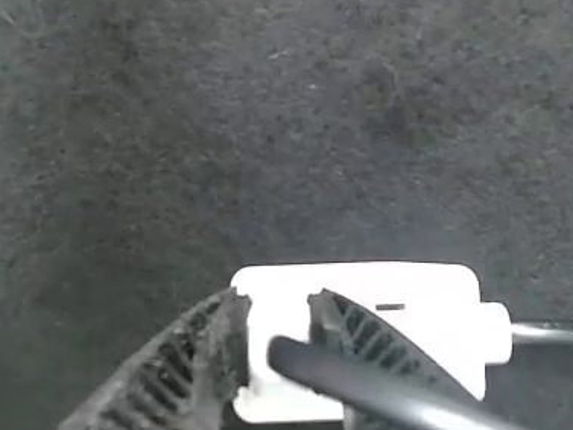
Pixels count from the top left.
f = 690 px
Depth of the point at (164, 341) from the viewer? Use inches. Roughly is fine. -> 5 inches
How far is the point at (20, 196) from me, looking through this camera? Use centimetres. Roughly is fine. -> 15 centimetres
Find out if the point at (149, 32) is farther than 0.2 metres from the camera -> no
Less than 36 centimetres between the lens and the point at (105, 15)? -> yes
